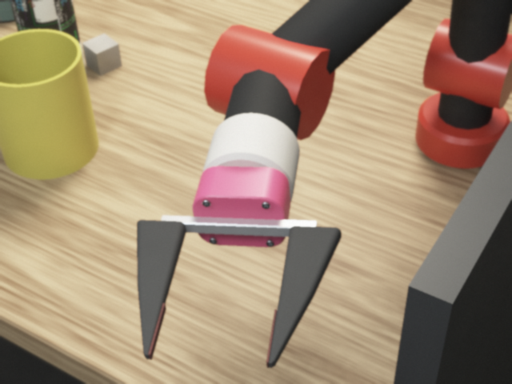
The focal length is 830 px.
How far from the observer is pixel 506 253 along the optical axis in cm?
45.5

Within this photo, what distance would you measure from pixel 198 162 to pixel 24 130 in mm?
160

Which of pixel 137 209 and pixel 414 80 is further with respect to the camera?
pixel 414 80

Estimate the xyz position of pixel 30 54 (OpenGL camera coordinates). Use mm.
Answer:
(-211, 129, -779)

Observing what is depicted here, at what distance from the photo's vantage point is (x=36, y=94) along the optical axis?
0.708 m

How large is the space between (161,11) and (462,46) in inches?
16.42

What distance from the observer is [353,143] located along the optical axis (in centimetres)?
79.9

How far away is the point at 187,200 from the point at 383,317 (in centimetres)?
20.9

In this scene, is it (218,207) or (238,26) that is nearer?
(218,207)

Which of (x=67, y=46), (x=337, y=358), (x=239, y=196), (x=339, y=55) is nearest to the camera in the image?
(x=239, y=196)

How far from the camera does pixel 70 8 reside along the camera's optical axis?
832mm

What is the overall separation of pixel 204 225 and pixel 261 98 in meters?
0.099

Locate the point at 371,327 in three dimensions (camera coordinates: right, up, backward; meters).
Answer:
(0.088, -0.103, -0.635)

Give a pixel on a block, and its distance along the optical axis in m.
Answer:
(102, 54), 0.878 m

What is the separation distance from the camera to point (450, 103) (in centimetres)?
74.6

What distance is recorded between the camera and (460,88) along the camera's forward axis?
72.1 centimetres

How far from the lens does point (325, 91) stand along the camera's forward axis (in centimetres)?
58.1

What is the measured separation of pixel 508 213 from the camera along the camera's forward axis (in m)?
0.404
